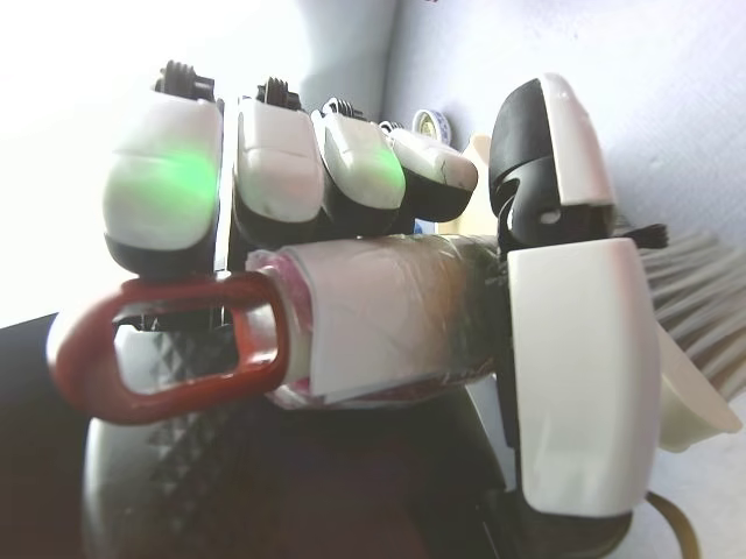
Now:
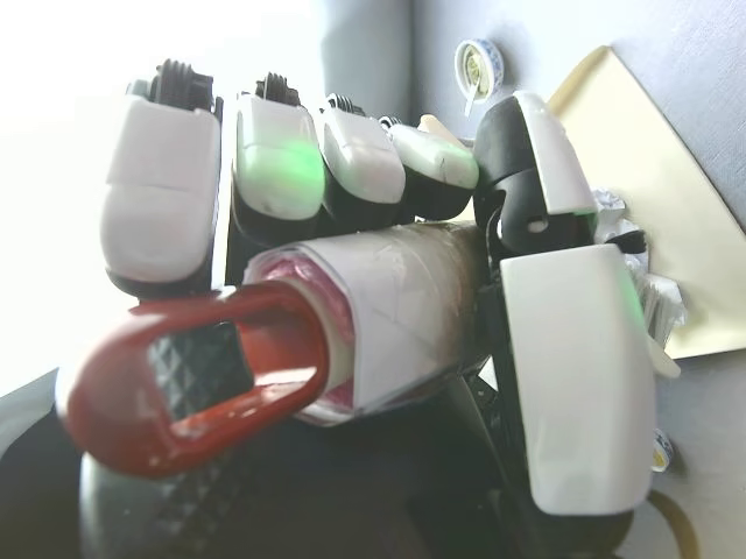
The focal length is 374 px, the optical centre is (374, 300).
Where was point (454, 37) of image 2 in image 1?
[415, 104]
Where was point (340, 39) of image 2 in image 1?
[322, 83]
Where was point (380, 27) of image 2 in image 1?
[357, 81]
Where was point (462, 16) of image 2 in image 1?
[425, 89]
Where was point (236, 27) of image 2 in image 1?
[231, 53]
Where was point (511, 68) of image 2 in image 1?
[456, 138]
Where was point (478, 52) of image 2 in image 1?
[431, 121]
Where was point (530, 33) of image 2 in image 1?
[473, 114]
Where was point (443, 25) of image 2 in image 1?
[410, 91]
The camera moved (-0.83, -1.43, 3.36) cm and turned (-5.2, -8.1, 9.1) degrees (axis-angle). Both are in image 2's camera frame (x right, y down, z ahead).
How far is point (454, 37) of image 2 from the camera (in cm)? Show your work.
Same point in image 1: (415, 104)
Lens distortion: too large to triangulate
Estimated depth ≈ 28.1 cm
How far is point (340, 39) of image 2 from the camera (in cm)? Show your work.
Same point in image 1: (322, 83)
Lens distortion: too large to triangulate
Estimated depth ≈ 29.3 cm
